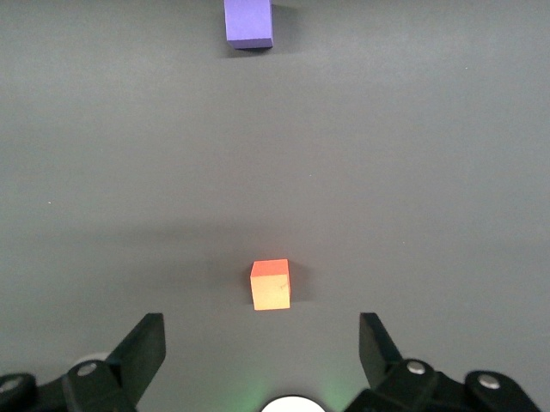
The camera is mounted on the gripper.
What's the orange block at x=270, y=279's width?
(A) 5.0 in
(B) 2.5 in
Answer: B
